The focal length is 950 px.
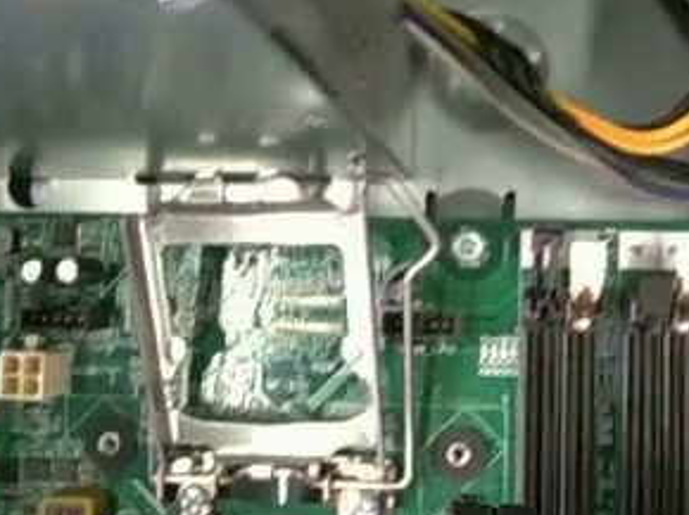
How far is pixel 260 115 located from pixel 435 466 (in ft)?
0.321

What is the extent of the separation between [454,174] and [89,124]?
3.51 inches

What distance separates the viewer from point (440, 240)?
198 millimetres

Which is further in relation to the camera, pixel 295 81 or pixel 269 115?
pixel 269 115

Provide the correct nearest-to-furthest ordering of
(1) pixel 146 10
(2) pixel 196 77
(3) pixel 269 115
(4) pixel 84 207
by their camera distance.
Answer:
1. (1) pixel 146 10
2. (2) pixel 196 77
3. (3) pixel 269 115
4. (4) pixel 84 207

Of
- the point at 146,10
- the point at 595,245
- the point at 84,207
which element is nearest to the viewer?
the point at 146,10

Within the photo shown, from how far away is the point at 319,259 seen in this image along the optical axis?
204 millimetres

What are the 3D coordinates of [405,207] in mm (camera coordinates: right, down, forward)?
(14, -11, 209)

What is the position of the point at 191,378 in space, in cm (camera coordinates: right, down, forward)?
(-3.2, 2.6, 20.9)

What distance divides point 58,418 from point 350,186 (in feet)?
0.280

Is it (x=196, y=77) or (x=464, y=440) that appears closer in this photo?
(x=196, y=77)

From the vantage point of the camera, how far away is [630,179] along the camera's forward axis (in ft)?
0.603

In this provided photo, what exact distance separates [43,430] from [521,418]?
0.104 m

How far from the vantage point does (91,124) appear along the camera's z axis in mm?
145

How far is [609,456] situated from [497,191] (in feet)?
0.204

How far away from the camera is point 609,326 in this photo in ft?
0.621

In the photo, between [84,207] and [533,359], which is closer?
[533,359]

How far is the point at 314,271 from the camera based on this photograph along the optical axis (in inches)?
8.05

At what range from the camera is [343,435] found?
19.8cm

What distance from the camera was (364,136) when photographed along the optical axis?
0.150 metres

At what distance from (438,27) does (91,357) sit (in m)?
0.103

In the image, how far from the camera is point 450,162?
0.209m

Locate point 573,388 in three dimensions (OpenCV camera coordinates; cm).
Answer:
(4.7, 2.7, 18.8)
